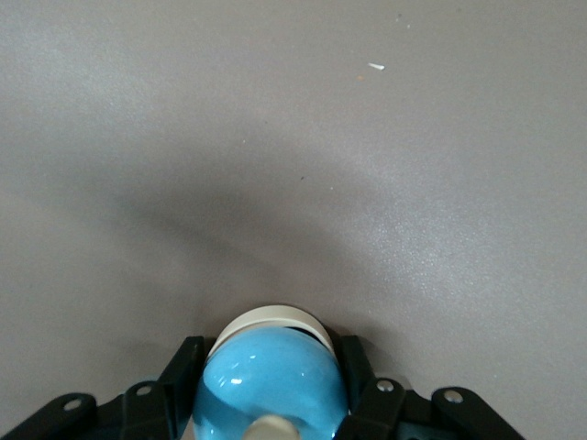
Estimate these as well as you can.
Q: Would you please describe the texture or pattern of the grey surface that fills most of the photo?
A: Plain with a fine, speckled grain
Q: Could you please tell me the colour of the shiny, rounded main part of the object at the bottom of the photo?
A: Light blue
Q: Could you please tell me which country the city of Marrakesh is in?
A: Morocco
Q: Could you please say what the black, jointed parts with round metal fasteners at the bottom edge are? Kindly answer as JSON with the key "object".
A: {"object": "gripper fingers"}
Q: Between the blue bell at (270, 381) and the surface at (10, 222), how far is it?
A: I get 13.4cm.
